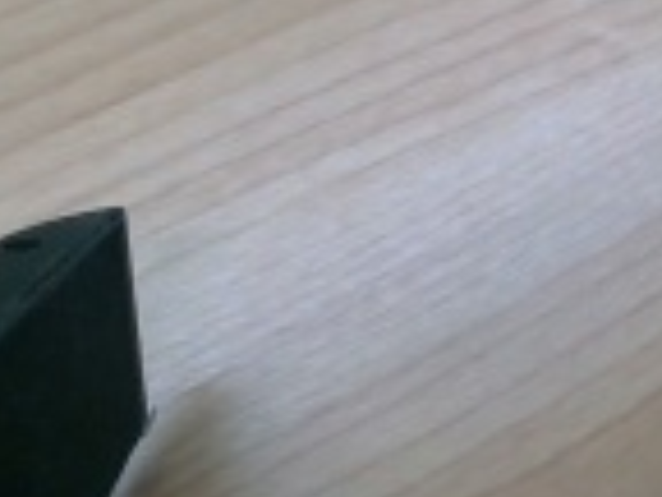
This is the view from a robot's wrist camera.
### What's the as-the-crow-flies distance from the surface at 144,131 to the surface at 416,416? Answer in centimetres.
Looks like 5.0 centimeters.

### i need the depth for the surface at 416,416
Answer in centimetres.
Somewhere near 10.9 centimeters.

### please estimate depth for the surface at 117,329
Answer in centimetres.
I'd say 8.9 centimeters.

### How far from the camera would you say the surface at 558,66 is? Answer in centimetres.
12.8 centimeters.

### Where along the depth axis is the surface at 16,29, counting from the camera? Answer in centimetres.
13.6 centimeters or so.

